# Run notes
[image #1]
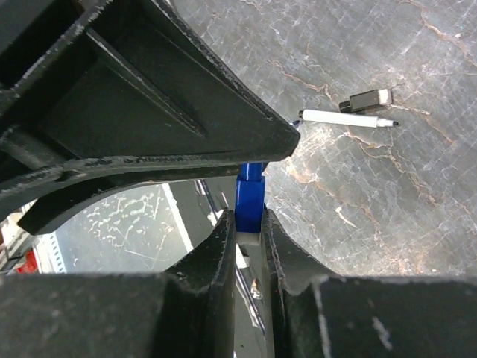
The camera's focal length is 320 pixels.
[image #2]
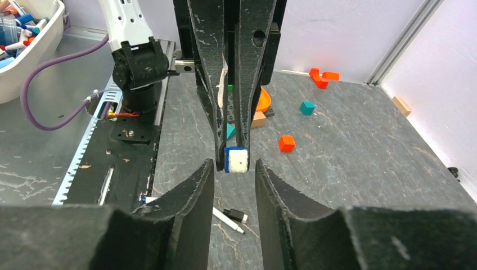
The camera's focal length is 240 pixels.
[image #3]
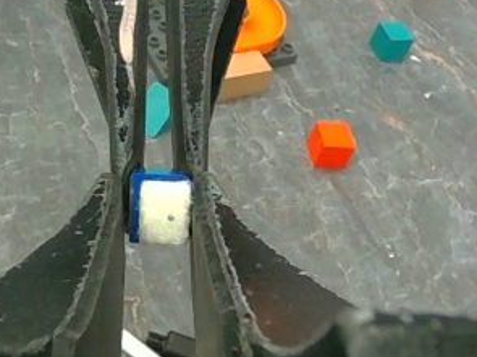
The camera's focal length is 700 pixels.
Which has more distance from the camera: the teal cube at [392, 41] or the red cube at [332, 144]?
The teal cube.
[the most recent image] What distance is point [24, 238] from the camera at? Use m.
0.425 m.
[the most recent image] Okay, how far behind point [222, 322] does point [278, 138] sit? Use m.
0.460 m.
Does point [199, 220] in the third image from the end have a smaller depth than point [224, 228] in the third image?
No.
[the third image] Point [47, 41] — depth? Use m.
0.536 m.
